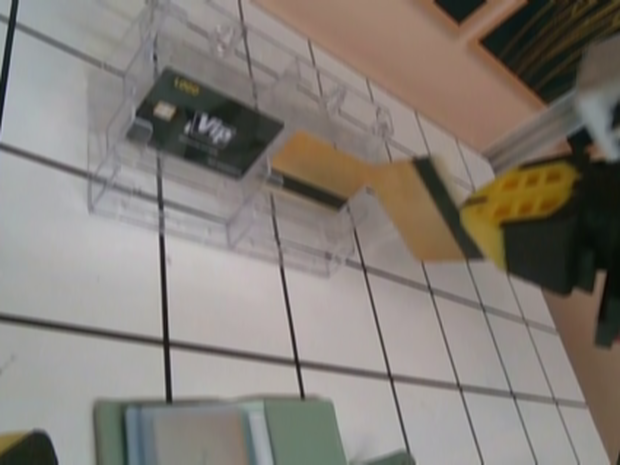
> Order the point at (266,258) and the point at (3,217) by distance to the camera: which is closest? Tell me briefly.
The nearer one is the point at (3,217).
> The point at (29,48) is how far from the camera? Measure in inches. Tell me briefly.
14.4 inches, roughly.
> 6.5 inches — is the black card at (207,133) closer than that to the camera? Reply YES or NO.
NO
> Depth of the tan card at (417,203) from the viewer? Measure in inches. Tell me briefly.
About 13.3 inches.
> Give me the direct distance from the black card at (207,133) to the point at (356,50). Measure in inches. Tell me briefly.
Close to 16.0 inches.
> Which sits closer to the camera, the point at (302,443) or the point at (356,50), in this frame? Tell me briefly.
I'd say the point at (302,443).
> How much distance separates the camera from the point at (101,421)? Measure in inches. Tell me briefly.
About 10.7 inches.
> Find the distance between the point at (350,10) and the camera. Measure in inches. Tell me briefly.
The camera is 26.6 inches from the point at (350,10).
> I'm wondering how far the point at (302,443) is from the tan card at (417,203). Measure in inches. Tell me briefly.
Roughly 6.3 inches in a straight line.
